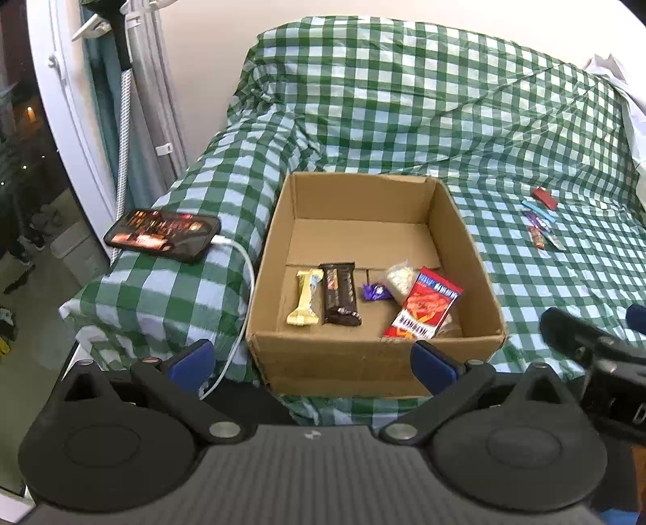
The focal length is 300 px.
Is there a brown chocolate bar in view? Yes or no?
Yes.
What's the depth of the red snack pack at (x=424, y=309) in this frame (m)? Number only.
0.367
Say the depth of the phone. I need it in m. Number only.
0.332
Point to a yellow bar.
(x=305, y=297)
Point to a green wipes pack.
No green wipes pack visible.
